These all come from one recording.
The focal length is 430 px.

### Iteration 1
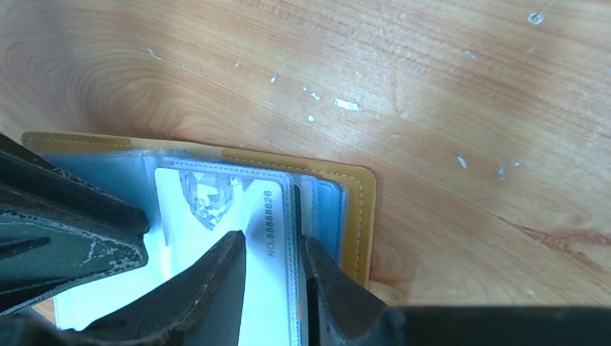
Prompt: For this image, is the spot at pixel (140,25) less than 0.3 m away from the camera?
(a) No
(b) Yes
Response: b

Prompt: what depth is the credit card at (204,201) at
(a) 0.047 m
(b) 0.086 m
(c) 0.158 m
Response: c

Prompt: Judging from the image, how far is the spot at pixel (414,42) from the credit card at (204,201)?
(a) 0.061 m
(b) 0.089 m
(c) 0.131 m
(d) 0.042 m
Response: b

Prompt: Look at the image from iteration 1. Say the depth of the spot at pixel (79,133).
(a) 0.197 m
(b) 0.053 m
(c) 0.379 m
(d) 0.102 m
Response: a

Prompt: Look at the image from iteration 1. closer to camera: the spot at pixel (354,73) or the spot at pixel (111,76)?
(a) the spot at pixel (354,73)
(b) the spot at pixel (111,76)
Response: a


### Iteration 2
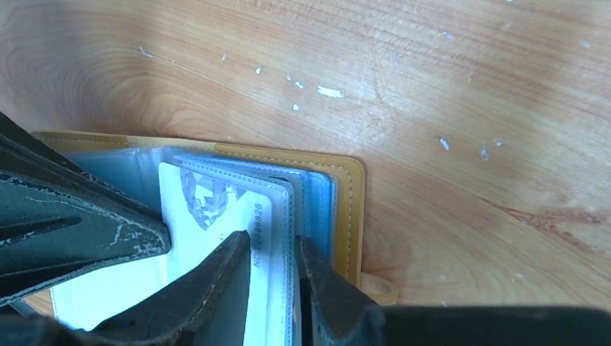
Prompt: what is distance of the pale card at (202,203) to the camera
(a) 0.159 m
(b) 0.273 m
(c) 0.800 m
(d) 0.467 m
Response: a

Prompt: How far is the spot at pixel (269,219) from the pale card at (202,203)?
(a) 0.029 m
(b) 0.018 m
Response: a

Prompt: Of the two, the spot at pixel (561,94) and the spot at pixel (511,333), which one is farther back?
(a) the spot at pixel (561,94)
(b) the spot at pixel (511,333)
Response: a

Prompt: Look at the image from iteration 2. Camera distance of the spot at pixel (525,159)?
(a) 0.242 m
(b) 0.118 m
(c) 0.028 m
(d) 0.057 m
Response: b

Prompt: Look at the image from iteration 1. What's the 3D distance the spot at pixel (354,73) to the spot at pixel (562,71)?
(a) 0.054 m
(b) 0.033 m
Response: a


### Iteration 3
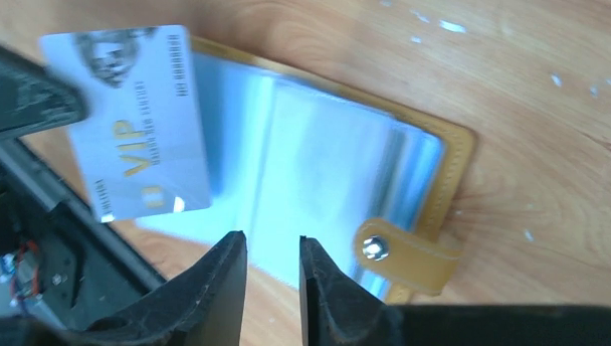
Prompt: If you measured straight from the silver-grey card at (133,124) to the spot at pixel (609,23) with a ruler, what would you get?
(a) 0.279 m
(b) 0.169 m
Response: b

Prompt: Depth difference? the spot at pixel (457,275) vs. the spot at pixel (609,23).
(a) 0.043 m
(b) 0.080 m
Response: a

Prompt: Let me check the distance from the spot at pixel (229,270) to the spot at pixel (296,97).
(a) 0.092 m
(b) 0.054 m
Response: a

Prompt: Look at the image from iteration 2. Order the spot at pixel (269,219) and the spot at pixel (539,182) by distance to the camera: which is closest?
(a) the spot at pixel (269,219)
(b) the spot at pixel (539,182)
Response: b

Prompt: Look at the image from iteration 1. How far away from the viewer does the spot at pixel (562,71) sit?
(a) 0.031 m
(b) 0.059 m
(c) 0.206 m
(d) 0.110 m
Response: d

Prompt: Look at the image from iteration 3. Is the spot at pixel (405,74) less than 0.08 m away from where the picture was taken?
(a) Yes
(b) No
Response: b

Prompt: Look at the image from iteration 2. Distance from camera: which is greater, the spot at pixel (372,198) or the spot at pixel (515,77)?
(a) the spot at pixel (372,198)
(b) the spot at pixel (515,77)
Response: a

